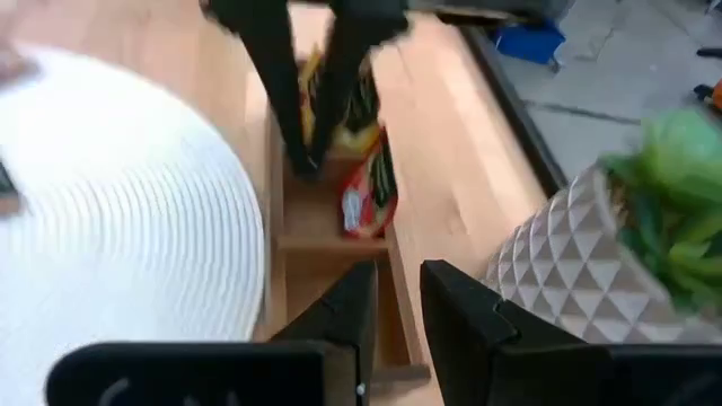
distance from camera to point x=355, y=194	25.7 cm
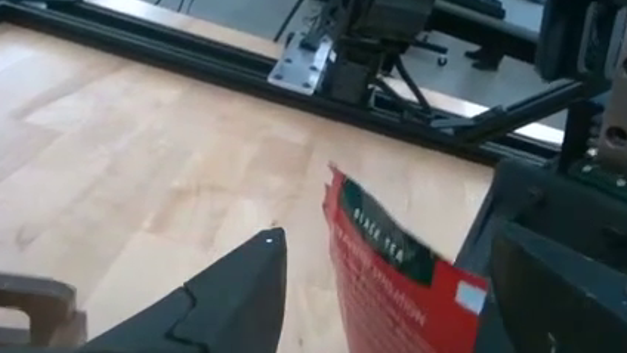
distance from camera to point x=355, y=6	45.1 cm
